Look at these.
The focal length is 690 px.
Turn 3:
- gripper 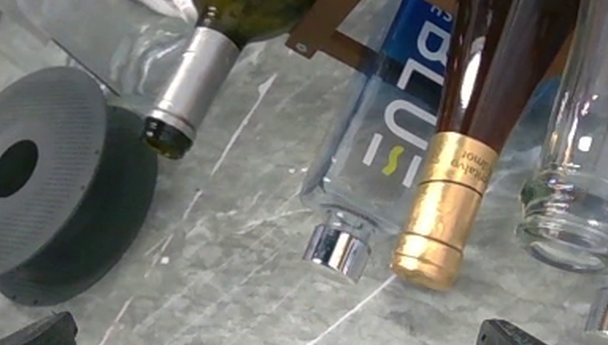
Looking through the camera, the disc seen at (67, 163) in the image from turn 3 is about 54.1 centimeters away.
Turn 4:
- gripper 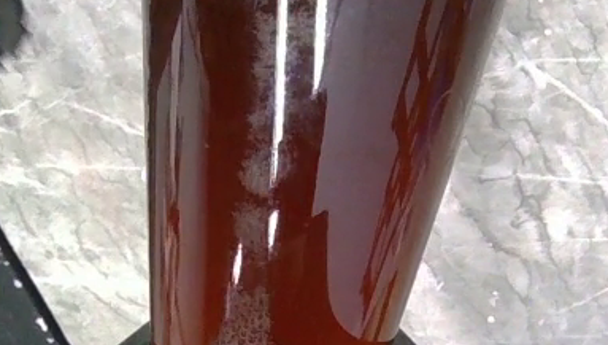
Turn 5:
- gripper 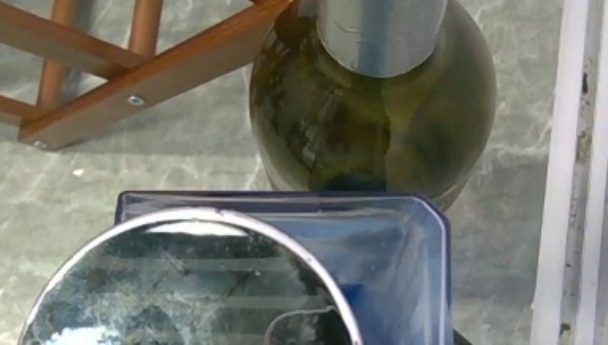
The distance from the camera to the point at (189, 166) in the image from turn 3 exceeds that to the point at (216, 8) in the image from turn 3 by 19.1 centimeters.
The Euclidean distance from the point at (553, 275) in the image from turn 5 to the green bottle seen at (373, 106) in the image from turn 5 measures 23.9 centimeters.
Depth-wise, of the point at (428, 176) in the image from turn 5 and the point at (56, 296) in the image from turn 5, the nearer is the point at (56, 296) in the image from turn 5.
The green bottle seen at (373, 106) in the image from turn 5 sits 17.8 centimeters from the camera.
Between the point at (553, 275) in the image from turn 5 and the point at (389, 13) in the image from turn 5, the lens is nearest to the point at (389, 13) in the image from turn 5.
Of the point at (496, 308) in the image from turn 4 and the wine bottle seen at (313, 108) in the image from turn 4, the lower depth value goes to the wine bottle seen at (313, 108) in the image from turn 4.
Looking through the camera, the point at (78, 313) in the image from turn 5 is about 8.5 centimeters away.
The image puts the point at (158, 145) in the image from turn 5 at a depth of 40.5 centimeters.
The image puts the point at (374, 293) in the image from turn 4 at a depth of 11.3 centimeters.
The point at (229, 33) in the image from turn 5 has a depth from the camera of 26.1 centimeters.
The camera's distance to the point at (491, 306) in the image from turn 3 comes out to 40.0 centimeters.
